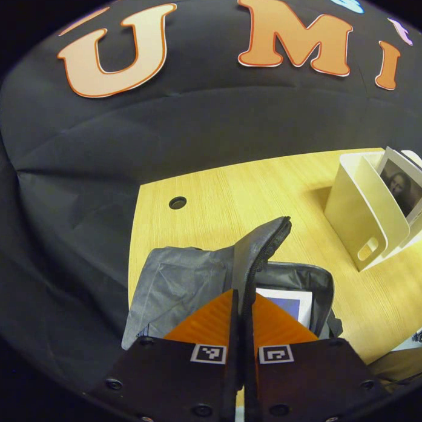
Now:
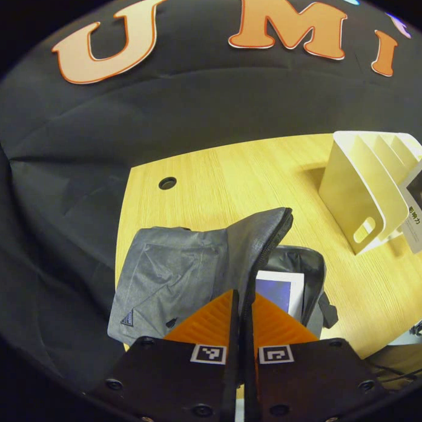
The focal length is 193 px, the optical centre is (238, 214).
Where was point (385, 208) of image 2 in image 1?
[387, 227]
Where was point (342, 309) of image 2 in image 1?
[346, 321]
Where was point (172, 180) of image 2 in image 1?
[182, 200]
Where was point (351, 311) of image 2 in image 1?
[355, 323]
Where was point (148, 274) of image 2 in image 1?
[163, 292]
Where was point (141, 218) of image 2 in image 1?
[153, 238]
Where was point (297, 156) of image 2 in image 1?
[303, 176]
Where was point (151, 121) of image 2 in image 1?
[161, 140]
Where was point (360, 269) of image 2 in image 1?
[363, 284]
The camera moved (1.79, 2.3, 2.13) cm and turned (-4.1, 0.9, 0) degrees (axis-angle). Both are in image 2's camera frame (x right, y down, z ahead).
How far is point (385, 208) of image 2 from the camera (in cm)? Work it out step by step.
Same point in image 1: (387, 227)
Lens distortion: too large to triangulate
Depth ≈ 30.3 cm
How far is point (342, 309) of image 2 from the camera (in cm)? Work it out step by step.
Same point in image 1: (346, 321)
Lens distortion: too large to triangulate
Depth ≈ 30.0 cm
